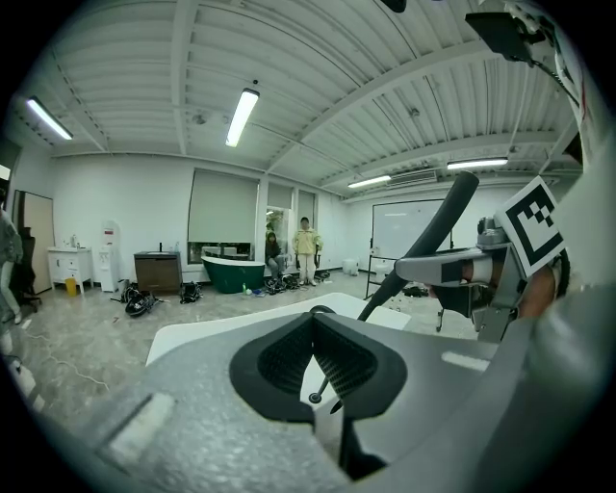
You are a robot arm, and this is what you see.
Query: Please estimate how far the point at [200, 310] lies from the point at [186, 188]. [m] Tell me briefly.
Result: Roughly 2.37 meters in a straight line.
Query: Give the pixel coordinates of the dark green tub.
Result: [232, 272]
Query: From the camera, how far is the point at [324, 234]? [m] Tell me briefly.
Result: Looks like 4.47 meters.
